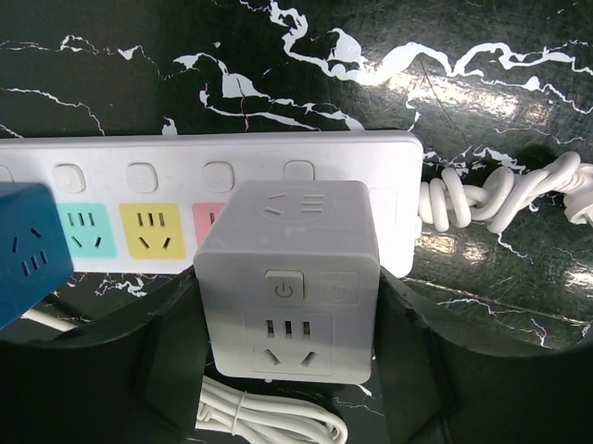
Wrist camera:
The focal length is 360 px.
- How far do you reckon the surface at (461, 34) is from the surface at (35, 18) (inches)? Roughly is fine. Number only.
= 9
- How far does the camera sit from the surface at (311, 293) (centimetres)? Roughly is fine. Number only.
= 12
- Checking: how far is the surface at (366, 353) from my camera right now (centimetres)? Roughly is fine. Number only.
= 13
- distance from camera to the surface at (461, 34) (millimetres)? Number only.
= 180
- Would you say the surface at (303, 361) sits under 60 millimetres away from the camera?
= No
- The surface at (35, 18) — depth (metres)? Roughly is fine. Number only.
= 0.19
